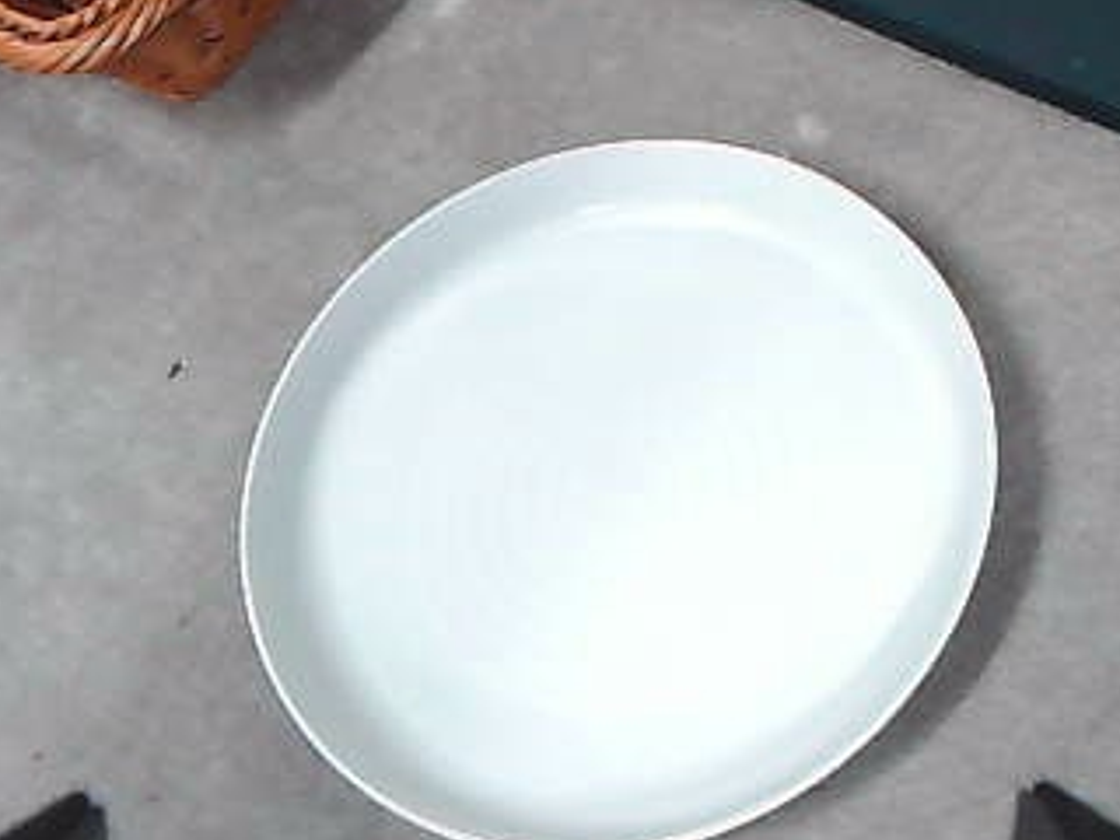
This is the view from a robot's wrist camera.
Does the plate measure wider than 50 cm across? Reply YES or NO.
NO

